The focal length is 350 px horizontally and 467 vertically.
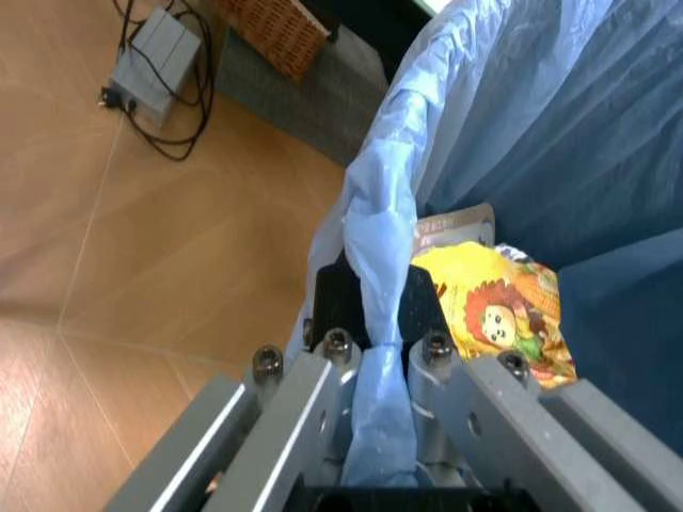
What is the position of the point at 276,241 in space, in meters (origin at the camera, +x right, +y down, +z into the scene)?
(-0.176, -0.035, 0.992)

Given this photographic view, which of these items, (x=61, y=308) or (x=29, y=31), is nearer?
(x=61, y=308)

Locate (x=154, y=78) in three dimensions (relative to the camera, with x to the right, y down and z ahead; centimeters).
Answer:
(-47.2, -34.5, 88.2)

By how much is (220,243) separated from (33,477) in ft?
1.598

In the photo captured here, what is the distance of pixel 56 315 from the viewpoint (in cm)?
67.1

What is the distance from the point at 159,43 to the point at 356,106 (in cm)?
60.6

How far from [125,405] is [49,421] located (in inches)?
4.62

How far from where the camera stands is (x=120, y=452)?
66.7 centimetres

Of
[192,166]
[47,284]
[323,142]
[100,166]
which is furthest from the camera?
[323,142]

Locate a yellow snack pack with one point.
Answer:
(499, 310)

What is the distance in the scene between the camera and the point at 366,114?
120.4cm

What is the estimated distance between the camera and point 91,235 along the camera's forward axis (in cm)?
74.2

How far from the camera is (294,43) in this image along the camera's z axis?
0.976 m

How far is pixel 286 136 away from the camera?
112.2cm

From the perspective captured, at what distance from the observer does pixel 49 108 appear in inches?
30.47

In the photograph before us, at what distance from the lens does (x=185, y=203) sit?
2.876 ft

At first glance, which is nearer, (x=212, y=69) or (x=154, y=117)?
(x=154, y=117)

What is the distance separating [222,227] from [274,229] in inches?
5.87
